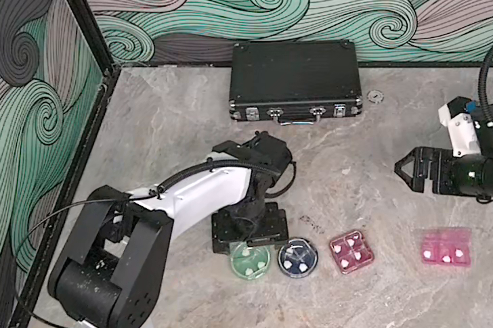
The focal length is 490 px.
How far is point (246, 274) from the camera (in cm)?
88.4
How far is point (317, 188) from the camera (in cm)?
101.1
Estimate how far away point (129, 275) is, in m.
0.470
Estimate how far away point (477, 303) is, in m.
0.862
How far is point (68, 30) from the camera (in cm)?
110.4
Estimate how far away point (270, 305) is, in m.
0.861
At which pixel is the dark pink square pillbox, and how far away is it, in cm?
(351, 251), 90.8 cm
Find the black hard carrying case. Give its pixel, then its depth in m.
(304, 84), 1.131 m
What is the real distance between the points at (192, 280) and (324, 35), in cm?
63.3
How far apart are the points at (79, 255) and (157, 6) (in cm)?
79.1
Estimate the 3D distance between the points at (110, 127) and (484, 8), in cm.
90.9
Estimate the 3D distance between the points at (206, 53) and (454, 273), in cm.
77.4
